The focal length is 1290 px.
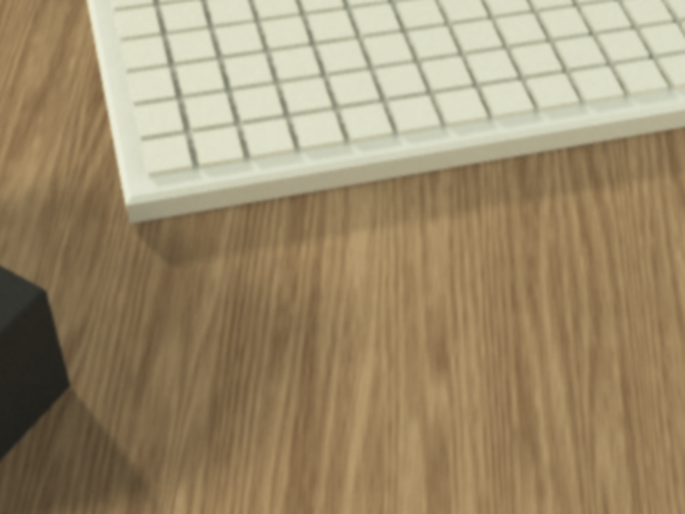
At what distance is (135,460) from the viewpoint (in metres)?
0.42

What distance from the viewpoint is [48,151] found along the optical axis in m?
0.50

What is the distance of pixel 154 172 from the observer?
0.47 metres

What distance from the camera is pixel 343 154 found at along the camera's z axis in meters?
0.48

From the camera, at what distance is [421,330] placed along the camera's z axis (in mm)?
449

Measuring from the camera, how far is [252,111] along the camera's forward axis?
492mm
